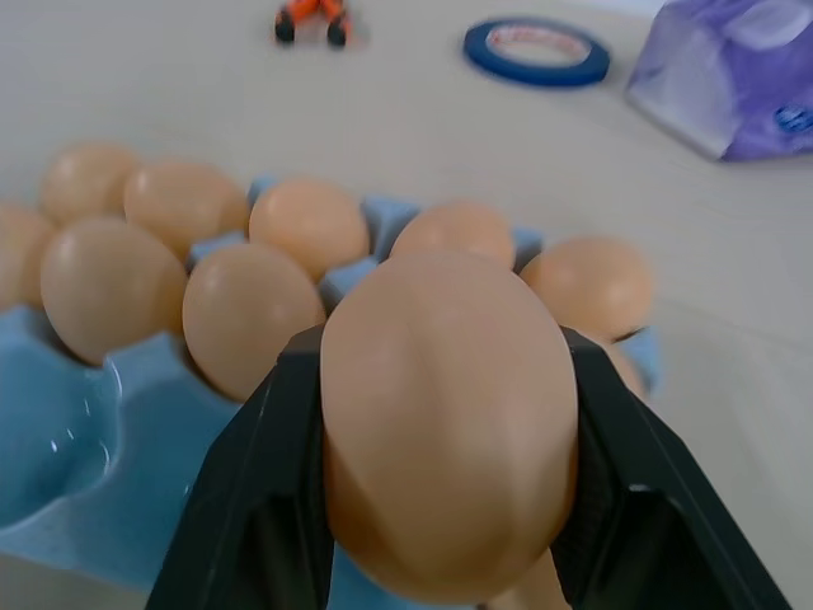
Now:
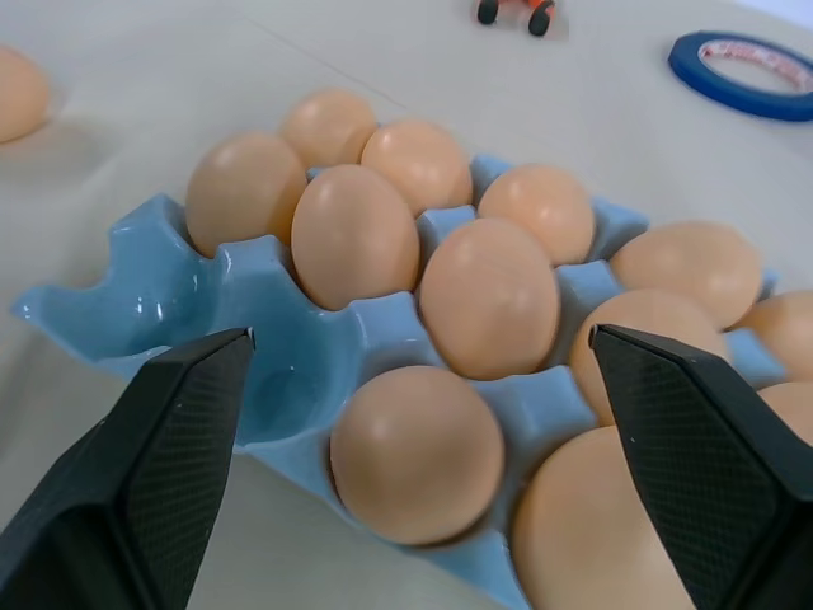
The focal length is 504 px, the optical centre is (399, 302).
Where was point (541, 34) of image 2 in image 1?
[342, 45]
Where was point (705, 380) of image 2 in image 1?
on the gripper
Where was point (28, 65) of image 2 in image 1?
out of view
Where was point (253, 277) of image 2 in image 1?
[3, 355]
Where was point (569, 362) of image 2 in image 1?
hidden
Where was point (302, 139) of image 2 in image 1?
[57, 199]
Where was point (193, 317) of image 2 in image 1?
out of view
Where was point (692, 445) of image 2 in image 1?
on the gripper
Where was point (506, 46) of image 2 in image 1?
[306, 62]
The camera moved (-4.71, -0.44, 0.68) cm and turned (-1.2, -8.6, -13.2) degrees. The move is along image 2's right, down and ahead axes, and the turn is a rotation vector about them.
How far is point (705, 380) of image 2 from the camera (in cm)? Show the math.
In image 1: it moves with the camera, so can't triangulate
Depth by eye ~ 7.0 cm
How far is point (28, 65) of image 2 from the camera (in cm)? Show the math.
In image 1: out of view, so can't triangulate
Depth by eye ~ 22.3 cm
